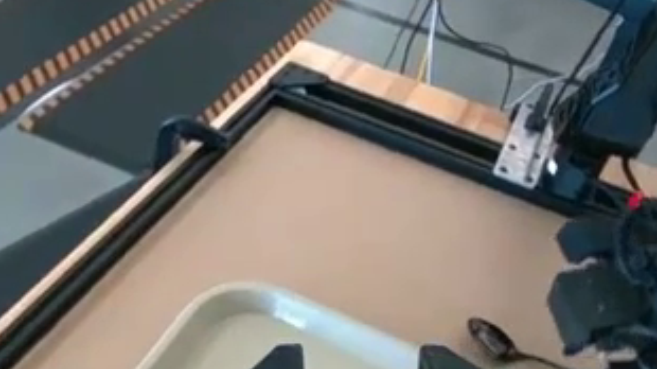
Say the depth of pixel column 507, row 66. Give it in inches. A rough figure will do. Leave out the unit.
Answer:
120
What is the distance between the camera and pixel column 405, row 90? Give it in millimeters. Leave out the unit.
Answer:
977
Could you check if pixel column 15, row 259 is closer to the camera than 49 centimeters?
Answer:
Nope
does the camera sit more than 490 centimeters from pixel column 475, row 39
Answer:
Nope
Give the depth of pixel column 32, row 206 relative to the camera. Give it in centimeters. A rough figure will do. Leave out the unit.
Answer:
216
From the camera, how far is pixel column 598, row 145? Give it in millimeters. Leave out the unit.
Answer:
734
